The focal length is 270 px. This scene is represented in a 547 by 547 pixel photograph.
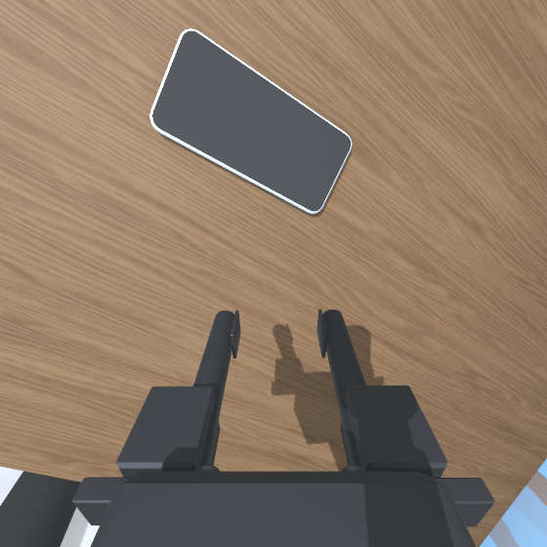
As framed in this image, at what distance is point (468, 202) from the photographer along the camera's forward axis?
0.290m

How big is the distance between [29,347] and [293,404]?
248 millimetres

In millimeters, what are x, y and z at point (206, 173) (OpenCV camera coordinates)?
(-54, -81, 220)

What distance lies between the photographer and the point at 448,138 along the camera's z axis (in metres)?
0.266

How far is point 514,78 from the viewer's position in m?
0.267

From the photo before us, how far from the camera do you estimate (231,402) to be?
0.914ft

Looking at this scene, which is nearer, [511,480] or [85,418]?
[85,418]

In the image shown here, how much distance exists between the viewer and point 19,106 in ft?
0.596

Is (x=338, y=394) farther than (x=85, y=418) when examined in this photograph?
No

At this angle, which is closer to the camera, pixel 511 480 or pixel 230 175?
pixel 230 175

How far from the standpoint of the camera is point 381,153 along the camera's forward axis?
0.829ft

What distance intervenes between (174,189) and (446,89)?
265 mm

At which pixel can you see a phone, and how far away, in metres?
[247, 124], 0.211 metres

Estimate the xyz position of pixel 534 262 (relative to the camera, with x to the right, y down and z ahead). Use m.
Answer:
(0.324, -0.014, 0.336)

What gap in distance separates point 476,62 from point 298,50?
17.5cm

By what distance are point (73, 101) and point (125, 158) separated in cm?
4.6

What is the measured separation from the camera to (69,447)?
248 mm

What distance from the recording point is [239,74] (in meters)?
0.201
